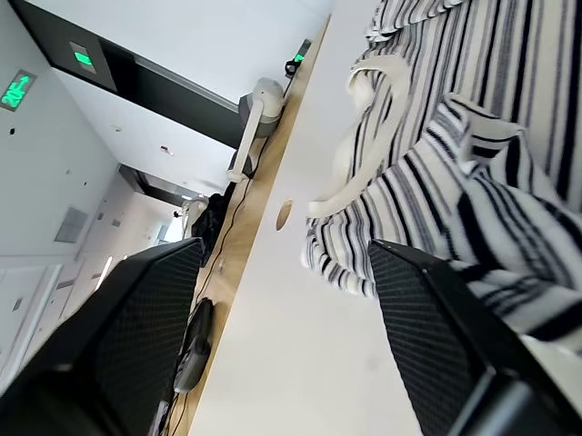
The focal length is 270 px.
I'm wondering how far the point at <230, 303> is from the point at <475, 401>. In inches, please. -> 19.1
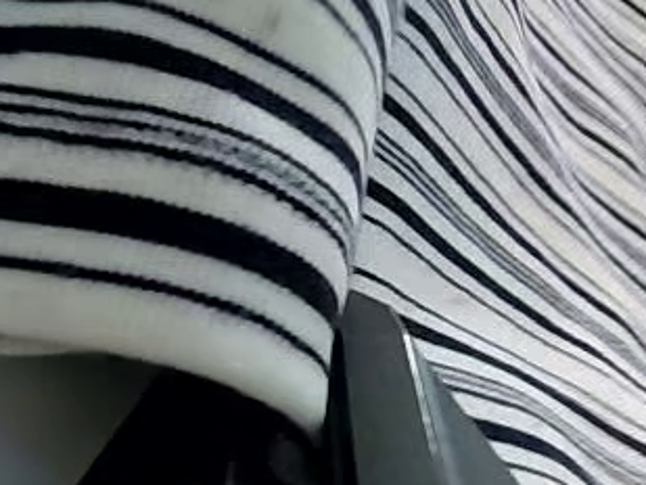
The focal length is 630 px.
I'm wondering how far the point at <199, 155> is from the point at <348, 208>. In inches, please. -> 0.7
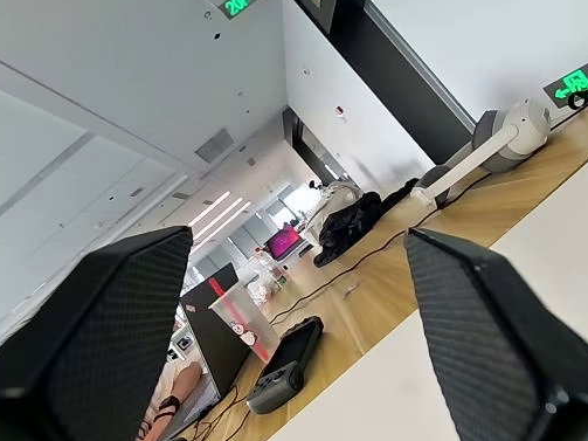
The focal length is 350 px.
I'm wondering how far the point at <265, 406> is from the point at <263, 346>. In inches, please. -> 9.0
